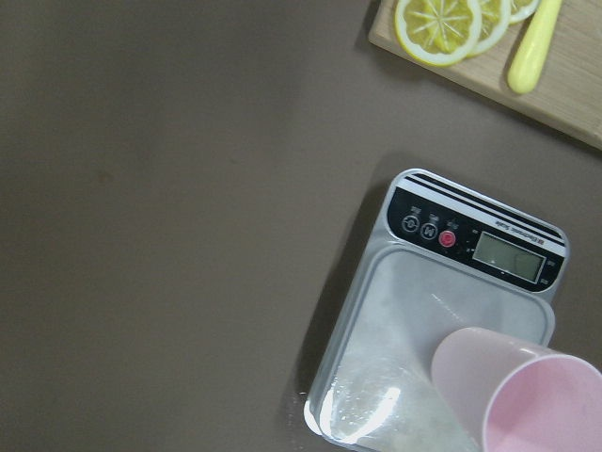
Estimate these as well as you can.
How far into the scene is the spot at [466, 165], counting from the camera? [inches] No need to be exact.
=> 13 in
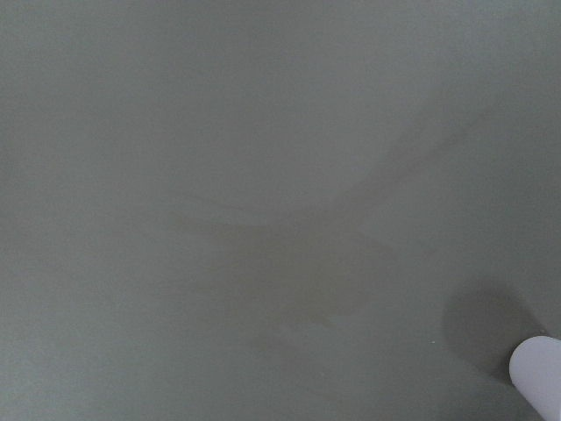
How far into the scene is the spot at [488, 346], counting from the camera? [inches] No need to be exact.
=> 15 in
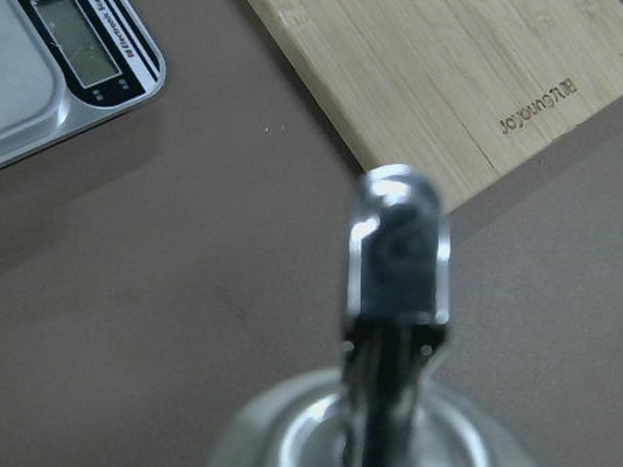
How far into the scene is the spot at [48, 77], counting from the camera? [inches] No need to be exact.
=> 11 in
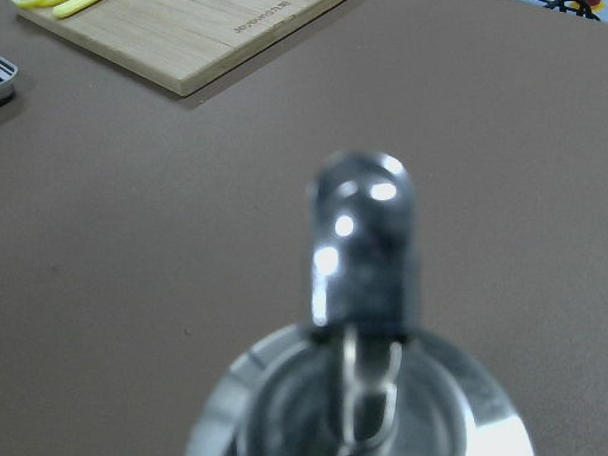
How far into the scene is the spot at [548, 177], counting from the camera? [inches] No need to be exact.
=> 14 in
